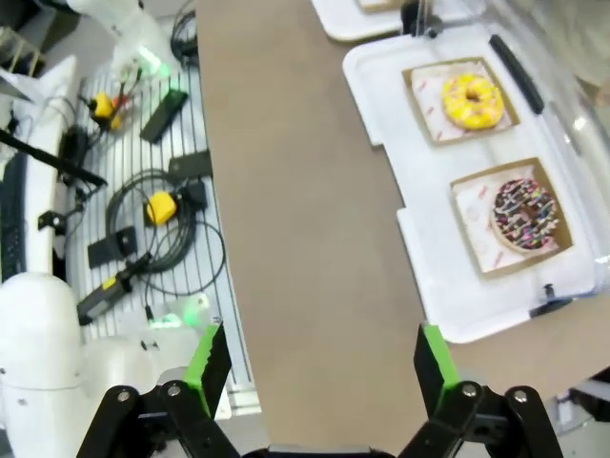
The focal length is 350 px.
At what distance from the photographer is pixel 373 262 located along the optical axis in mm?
447

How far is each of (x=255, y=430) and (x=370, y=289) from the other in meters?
0.40

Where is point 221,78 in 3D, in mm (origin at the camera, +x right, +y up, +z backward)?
(-154, 290, -574)

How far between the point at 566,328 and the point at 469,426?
43.0 centimetres

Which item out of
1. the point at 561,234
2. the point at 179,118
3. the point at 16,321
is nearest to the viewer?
the point at 16,321

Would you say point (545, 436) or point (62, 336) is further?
point (62, 336)

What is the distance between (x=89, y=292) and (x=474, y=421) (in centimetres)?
84.1

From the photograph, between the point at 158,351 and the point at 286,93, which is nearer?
the point at 158,351

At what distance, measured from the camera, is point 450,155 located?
447mm

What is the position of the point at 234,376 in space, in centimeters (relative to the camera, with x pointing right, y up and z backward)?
(-13.5, -26.3, -61.2)

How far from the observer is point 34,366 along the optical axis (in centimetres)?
25.6

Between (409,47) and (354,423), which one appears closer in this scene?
(354,423)

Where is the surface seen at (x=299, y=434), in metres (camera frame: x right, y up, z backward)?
(-0.009, -0.267, -0.418)

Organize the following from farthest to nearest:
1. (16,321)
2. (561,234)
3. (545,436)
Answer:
(561,234) > (16,321) > (545,436)

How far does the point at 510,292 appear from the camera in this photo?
0.39 meters

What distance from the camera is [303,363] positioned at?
43.9 cm

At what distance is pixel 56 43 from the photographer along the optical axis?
232.1cm

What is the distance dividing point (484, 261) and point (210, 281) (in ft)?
1.61

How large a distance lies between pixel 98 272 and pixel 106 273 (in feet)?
0.09

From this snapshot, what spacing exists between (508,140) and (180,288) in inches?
25.33

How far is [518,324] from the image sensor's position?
0.38 metres

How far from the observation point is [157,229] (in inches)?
27.30

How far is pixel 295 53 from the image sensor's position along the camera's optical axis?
0.55m
